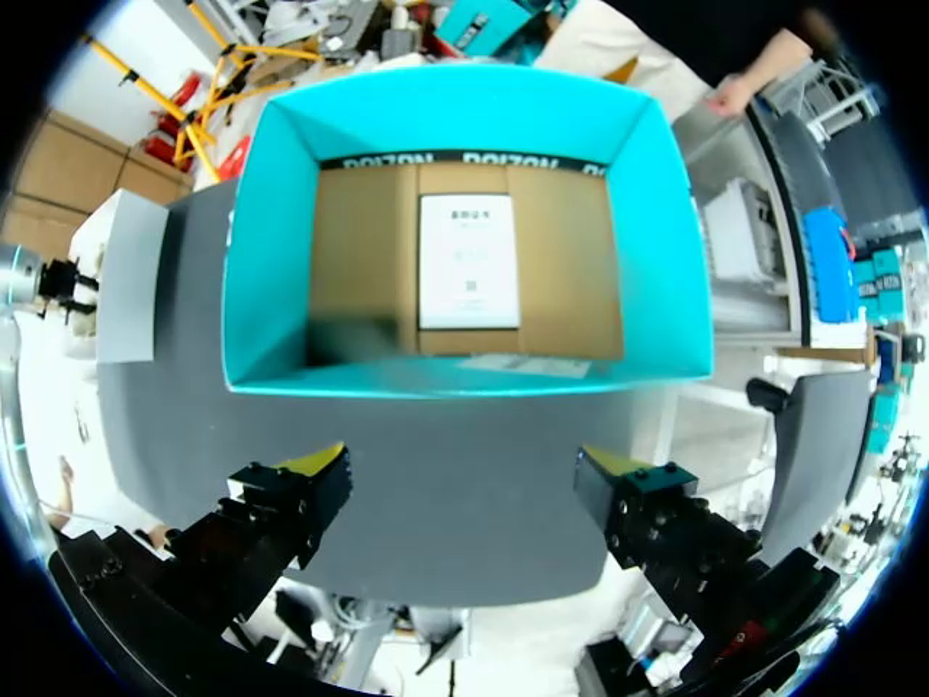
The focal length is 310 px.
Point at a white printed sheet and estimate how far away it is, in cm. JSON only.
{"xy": [469, 263], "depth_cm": 34.5}
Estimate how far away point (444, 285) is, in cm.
34.5
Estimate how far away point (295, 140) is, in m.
0.255
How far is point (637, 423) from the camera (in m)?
0.348
